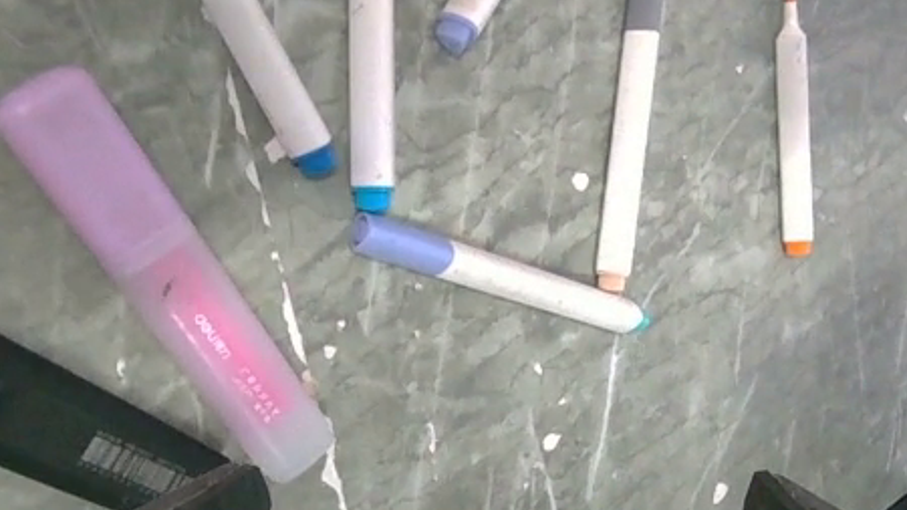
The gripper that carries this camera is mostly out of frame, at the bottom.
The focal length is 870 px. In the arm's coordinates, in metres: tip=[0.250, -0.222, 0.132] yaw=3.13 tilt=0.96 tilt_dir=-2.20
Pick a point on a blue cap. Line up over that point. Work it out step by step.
Blue cap: at (394, 242)
Spot straight below the gripper: (255, 397)
Offset right in the image ≈ 0.046 m
Offset up in the image ≈ 0.042 m
Image right, in the arm's axes = (cos(yaw), sin(yaw)) = (cos(3.13), sin(3.13)) = (-1.000, 0.012)
Image up, in the arm's axes = (-sin(yaw), cos(yaw)) = (-0.012, -1.000)
Move = offset right * image right + offset up * image up = 0.046 * (-1.000, 0.012) + 0.042 * (-0.012, -1.000) = (-0.047, -0.041) m
Goal = tip + move = (0.250, -0.222) + (-0.047, -0.041) = (0.203, -0.263) m
Distance to move = sqrt((-0.047)^2 + (-0.041)^2) = 0.062 m
Lined up before moving (within 0.02 m)? 0.062 >= 0.02, so no
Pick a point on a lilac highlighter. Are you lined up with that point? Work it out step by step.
Lilac highlighter: at (61, 128)
Spot straight below the gripper: (255, 397)
Offset right in the image ≈ -0.044 m
Offset up in the image ≈ 0.065 m
Image right, in the arm's axes = (cos(yaw), sin(yaw)) = (cos(3.13), sin(3.13)) = (-1.000, 0.012)
Image up, in the arm's axes = (-sin(yaw), cos(yaw)) = (-0.012, -1.000)
Move = offset right * image right + offset up * image up = -0.044 * (-1.000, 0.012) + 0.065 * (-0.012, -1.000) = (0.043, -0.066) m
Goal = tip + move = (0.250, -0.222) + (0.043, -0.066) = (0.293, -0.288) m
Distance to move = sqrt(0.043^2 + (-0.066)^2) = 0.079 m
Lined up (within 0.02 m)? 0.079 >= 0.02, so no
